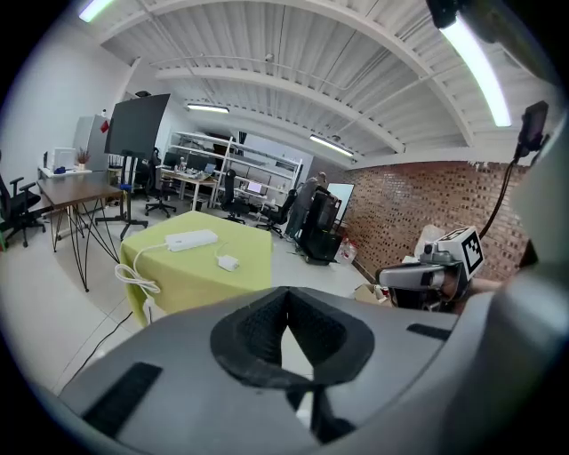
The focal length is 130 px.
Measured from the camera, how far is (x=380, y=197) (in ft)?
8.628

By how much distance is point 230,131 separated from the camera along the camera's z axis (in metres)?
3.883

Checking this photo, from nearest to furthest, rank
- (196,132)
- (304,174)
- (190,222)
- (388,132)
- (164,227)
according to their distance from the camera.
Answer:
(164,227), (190,222), (388,132), (196,132), (304,174)

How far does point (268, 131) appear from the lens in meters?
3.487

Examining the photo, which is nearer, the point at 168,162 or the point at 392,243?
the point at 392,243

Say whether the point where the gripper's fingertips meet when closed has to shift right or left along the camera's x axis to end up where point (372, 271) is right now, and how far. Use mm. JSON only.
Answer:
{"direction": "right", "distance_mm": 1718}

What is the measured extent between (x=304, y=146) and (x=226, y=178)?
2.637m

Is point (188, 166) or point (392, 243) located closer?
point (392, 243)

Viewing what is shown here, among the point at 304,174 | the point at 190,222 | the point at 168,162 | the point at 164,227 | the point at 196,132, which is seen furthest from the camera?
the point at 304,174

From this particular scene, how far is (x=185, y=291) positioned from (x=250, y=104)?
13.251 feet

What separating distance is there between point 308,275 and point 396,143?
3147 millimetres

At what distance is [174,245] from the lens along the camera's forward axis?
416mm

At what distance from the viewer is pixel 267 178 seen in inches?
193.97

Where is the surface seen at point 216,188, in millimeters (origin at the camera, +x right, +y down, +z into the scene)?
(-1830, -962, 3288)

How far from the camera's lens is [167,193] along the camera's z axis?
197.0 cm

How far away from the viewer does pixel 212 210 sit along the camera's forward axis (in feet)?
10.476

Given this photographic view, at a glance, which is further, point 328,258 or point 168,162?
point 168,162

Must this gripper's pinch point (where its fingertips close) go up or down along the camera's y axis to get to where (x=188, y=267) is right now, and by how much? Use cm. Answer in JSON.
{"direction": "down", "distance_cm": 9.1}

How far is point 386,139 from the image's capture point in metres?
2.010

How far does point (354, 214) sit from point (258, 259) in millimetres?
3439

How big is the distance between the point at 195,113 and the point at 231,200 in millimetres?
3505

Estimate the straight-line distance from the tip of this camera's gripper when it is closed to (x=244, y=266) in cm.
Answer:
45.2

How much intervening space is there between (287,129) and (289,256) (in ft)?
10.923

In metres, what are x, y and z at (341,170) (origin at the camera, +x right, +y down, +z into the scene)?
(2.141, -2.075, 4.661)

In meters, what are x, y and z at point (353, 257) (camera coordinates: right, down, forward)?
(1.479, 0.706, 2.692)

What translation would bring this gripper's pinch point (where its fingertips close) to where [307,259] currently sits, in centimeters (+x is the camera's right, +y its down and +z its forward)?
(37.9, 56.8, 220.1)

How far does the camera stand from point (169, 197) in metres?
2.765
